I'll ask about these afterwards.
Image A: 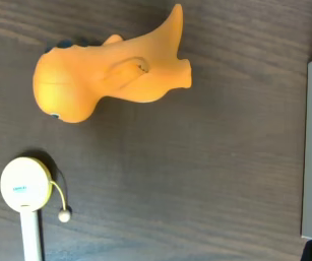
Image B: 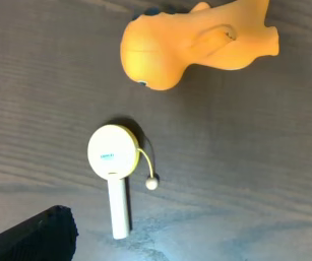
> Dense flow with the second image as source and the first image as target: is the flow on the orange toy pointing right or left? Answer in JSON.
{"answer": "left"}
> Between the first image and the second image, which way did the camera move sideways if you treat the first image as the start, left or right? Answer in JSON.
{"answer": "left"}
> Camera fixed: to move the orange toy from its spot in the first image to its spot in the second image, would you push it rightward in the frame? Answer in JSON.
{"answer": "yes"}
